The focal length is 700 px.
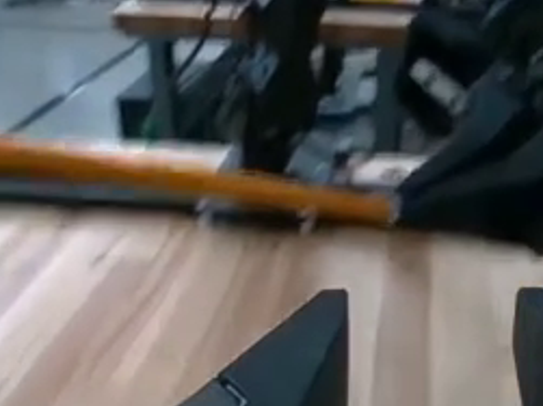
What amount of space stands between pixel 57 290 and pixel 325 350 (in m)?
0.603

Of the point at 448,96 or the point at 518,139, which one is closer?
the point at 518,139

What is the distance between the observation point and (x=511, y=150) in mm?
318

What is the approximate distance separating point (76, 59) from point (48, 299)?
4039 millimetres

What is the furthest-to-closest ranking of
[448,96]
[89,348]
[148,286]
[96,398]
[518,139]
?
[148,286] → [89,348] → [96,398] → [448,96] → [518,139]

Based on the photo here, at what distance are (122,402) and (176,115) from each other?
57.16 inches

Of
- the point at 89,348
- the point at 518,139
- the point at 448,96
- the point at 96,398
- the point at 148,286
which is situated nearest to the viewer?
the point at 518,139

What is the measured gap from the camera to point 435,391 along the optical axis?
503mm

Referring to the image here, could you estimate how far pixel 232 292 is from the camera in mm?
633

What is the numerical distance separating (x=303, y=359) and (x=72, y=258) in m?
0.649

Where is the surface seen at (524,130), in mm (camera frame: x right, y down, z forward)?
(120, -34, 318)

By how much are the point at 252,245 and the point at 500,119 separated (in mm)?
417

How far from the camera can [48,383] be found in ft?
1.771

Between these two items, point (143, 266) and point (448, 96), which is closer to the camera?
point (448, 96)

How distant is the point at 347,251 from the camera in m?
0.691

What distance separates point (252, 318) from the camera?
59.8 centimetres

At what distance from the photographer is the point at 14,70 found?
4.283 m

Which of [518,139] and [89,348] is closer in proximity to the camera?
[518,139]

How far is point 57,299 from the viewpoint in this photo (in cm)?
64.0

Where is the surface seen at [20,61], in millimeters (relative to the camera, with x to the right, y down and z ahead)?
(-1473, -848, 4460)

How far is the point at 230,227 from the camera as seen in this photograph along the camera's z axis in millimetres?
742

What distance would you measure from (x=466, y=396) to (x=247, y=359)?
45.6cm

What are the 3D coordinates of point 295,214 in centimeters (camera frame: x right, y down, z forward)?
(2.7, 1.2, 73.7)
